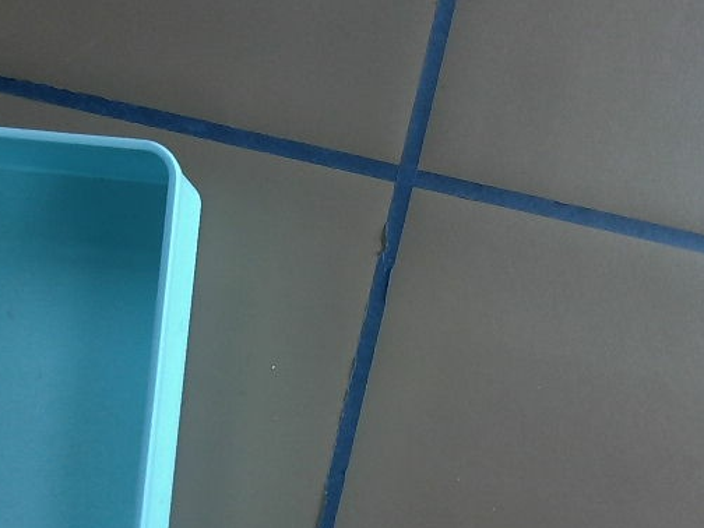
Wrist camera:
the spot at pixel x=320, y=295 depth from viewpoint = 37 cm
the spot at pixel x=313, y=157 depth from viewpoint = 36 cm
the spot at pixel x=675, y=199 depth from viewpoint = 37 cm
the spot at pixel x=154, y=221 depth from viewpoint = 35 cm
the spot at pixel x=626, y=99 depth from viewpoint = 37 cm
